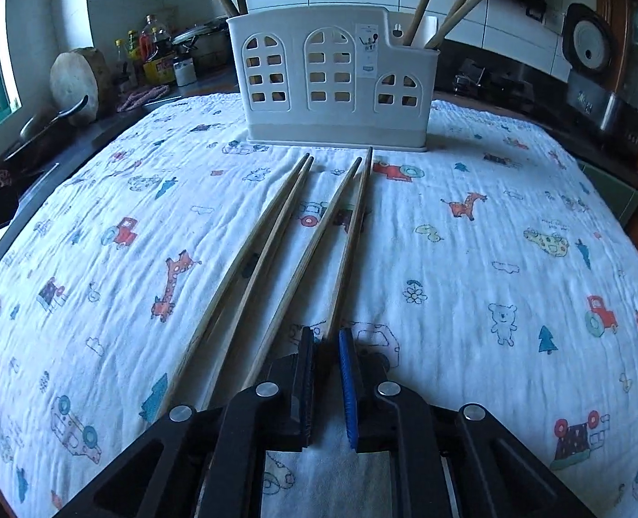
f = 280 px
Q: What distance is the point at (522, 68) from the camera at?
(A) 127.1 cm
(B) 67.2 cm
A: B
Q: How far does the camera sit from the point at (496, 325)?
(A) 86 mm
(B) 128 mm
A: B
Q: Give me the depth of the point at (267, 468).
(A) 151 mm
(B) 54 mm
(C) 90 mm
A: C
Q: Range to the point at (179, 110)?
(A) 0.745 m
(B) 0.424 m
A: B
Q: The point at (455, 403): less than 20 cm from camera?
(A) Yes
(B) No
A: A
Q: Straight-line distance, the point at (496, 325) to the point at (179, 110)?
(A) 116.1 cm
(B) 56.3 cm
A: B
